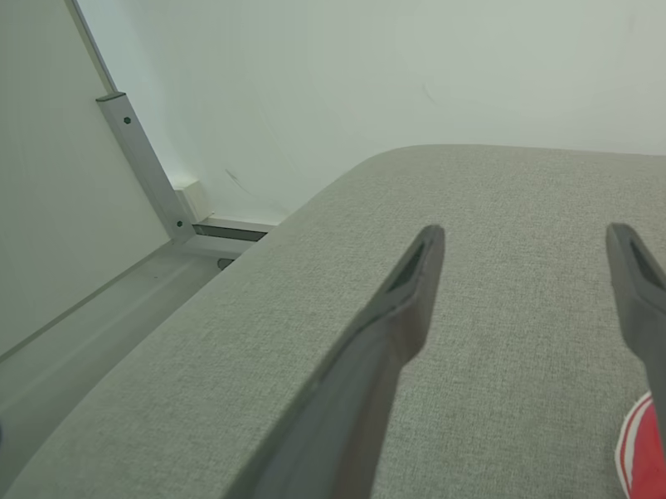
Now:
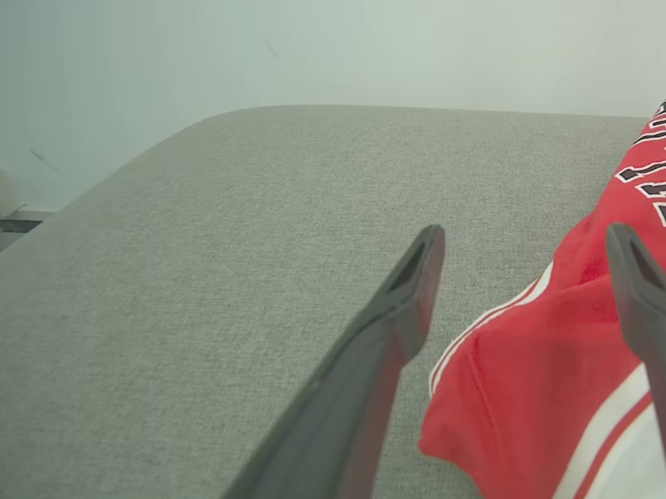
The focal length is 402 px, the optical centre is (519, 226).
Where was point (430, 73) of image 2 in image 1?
[559, 116]
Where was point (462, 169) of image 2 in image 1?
[613, 210]
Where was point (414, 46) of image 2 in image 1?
[547, 92]
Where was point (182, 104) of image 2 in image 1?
[348, 139]
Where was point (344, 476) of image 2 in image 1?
on the gripper
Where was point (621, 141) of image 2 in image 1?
out of view
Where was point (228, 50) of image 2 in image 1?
[390, 95]
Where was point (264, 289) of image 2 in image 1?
[466, 305]
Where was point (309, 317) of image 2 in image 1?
[507, 333]
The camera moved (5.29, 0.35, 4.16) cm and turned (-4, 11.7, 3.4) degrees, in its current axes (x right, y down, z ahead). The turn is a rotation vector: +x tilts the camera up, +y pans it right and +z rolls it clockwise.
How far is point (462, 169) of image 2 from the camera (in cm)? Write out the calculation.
In image 1: (613, 210)
Lens distortion: small
With the camera's turn undone = (613, 210) rotated by (4, -11.7, -3.4) degrees = (528, 179)
Shift in x = 528 − 462 = 66 px
Pixels from centre = 528 − 519 = 9 px
Depth = (focal length × move right − pixels from centre × move ahead) / shift = (402 × 5.29 − 9 × 4.16) / 66 = (2126.58 − 37.44) / 66 = 2089.14 / 66 = 31.7 cm
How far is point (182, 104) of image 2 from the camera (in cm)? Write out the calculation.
In image 1: (348, 139)
Lens distortion: too large to triangulate
Estimated depth ≈ 59.3 cm
